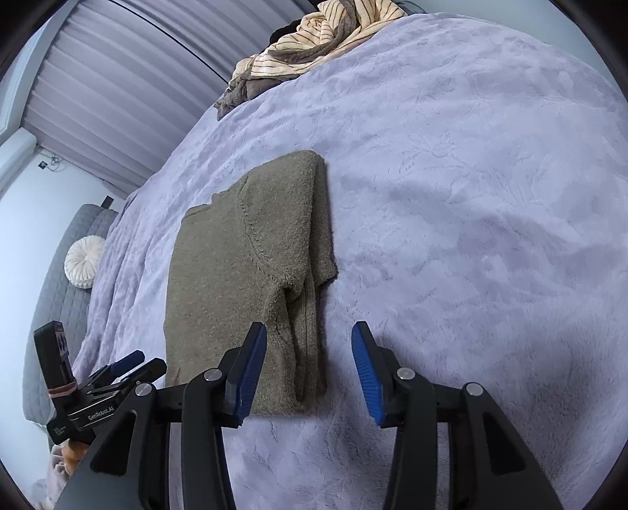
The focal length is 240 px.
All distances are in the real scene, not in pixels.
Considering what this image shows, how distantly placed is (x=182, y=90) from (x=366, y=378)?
1932 millimetres

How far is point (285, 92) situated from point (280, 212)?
0.30 m

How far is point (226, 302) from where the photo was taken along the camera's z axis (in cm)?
19.1

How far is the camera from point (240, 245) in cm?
21.4

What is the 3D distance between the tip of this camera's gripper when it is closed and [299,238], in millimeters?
76

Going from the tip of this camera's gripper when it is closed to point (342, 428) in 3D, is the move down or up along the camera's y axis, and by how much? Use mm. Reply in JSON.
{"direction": "down", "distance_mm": 55}

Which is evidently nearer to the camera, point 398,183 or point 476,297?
point 476,297

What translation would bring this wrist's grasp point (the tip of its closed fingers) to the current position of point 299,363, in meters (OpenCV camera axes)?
(-0.006, 0.022, 0.011)

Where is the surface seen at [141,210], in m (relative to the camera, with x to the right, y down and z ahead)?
(-0.930, -0.322, 1.098)

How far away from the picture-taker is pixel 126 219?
1144 mm

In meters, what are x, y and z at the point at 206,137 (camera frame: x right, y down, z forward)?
(-0.341, -0.441, 0.677)

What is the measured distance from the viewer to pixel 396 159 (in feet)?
0.56

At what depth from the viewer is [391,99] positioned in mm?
196

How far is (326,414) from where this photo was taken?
127mm

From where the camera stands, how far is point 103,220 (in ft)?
4.24

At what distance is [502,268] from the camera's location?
9.4 cm

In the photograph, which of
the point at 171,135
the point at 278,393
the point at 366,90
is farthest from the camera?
the point at 171,135

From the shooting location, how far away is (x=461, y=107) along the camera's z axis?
0.443 ft

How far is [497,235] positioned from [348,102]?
23.3cm

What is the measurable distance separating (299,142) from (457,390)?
296 mm

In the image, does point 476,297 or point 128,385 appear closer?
point 476,297

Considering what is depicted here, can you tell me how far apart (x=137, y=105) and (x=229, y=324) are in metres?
1.99

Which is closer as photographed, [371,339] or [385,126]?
[371,339]

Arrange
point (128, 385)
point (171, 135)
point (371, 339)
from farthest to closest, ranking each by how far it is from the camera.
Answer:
point (171, 135) → point (128, 385) → point (371, 339)

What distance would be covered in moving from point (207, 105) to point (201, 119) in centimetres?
45.5

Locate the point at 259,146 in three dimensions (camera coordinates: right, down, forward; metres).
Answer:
(-0.072, -0.182, 0.325)

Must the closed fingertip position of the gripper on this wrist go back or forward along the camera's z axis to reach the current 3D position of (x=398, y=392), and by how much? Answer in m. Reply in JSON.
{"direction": "back", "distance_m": 0.059}
